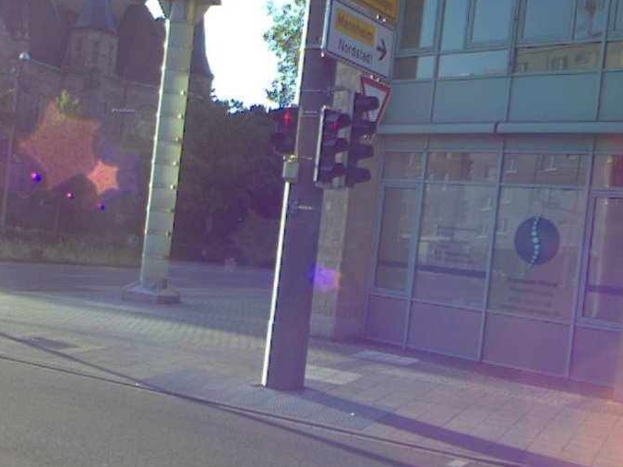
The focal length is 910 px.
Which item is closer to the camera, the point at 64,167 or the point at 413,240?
the point at 413,240

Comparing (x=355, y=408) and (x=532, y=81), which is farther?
(x=532, y=81)

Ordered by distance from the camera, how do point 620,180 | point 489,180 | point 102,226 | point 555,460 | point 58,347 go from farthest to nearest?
point 102,226
point 489,180
point 620,180
point 58,347
point 555,460

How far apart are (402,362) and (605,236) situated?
3374 millimetres

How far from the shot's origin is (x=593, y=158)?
1402 cm

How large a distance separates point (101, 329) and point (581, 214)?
741cm

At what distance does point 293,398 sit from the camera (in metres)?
10.4

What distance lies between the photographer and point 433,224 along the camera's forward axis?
51.5 ft

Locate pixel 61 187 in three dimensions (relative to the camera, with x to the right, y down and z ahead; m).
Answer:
(-16.67, -2.96, 59.10)

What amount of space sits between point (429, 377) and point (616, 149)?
4.17 m

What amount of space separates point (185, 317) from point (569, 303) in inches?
280

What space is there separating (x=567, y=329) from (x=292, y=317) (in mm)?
5206

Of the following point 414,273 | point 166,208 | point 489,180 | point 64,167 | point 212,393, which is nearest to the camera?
point 212,393

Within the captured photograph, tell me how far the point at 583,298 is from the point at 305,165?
538 centimetres

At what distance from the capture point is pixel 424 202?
621 inches

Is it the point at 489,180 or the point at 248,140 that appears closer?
the point at 489,180

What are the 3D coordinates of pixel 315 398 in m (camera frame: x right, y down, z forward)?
(0.02, 1.82, 10.52)

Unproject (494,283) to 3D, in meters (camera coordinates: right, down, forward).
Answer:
(2.79, 0.77, 14.88)

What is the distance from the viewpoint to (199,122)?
71.5m

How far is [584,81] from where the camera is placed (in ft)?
46.7

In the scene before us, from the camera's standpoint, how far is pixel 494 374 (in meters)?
14.1

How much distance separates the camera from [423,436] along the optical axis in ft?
30.6

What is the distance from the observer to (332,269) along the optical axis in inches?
627
